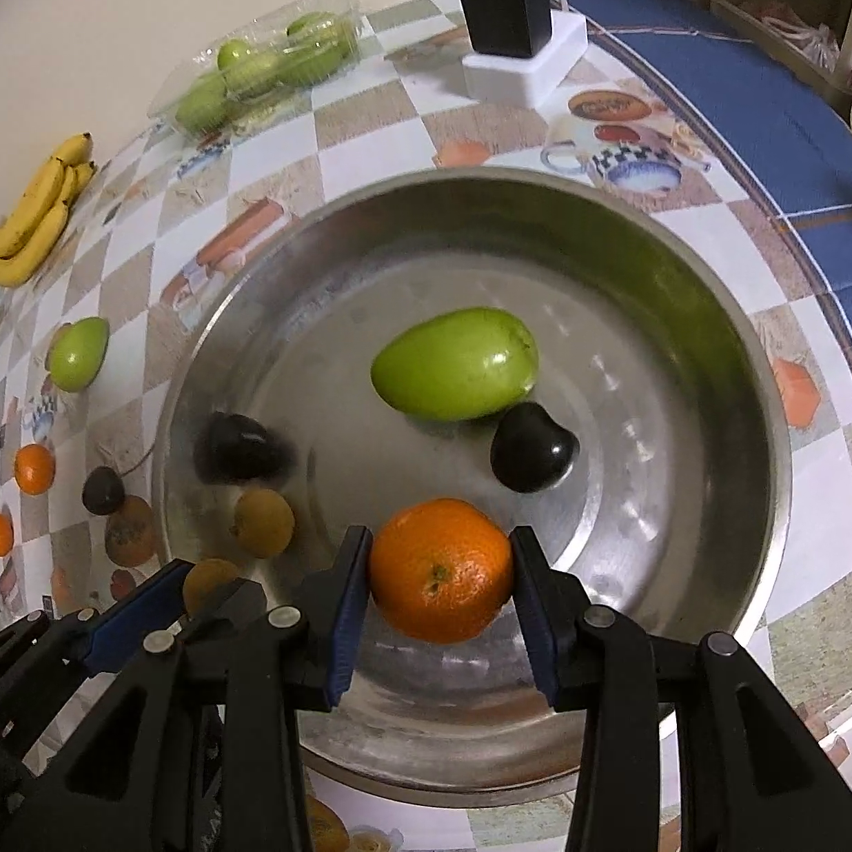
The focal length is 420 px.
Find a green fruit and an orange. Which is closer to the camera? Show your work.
Green fruit: at (455, 363), depth ≈ 12.9 cm
Orange: at (442, 570), depth ≈ 9.7 cm
Depths: 9.7 < 12.9
Answer: orange
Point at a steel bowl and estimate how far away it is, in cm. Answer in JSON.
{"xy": [680, 287], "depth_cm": 12.7}
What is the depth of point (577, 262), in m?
0.152
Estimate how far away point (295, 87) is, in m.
0.240
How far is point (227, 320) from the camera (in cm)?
16.1
